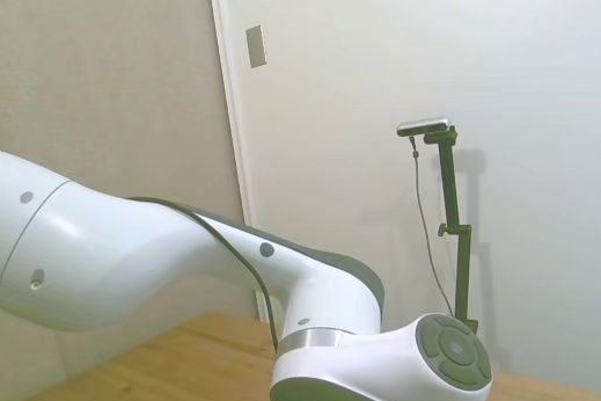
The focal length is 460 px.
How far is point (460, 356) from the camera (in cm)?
34.8
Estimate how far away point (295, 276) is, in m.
0.440
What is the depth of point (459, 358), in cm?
34.6
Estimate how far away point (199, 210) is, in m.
0.413
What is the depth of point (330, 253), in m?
0.451
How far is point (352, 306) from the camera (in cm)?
40.9
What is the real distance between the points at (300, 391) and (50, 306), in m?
0.194
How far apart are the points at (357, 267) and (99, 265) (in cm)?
23.9
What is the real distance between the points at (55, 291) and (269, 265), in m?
0.189
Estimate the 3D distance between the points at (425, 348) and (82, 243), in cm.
25.9
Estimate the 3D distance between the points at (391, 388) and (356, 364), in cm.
3.3
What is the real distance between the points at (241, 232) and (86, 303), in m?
0.155
